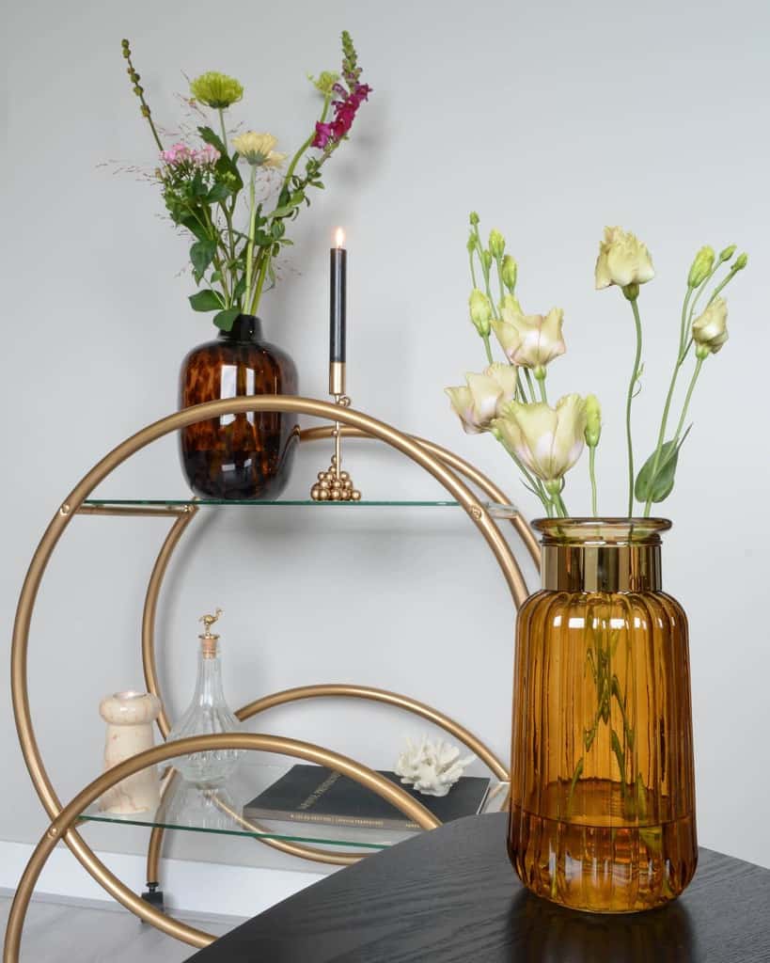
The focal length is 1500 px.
The bouquet of flowers @ (x=543, y=343) measures 0.3 m across.
If the amber ribbed glass vase @ (x=604, y=723) and the brown tortoiseshell glass vase @ (x=239, y=435) were placed side by side, the bigger would be the amber ribbed glass vase.
The length of the black book is about 0.3 m.
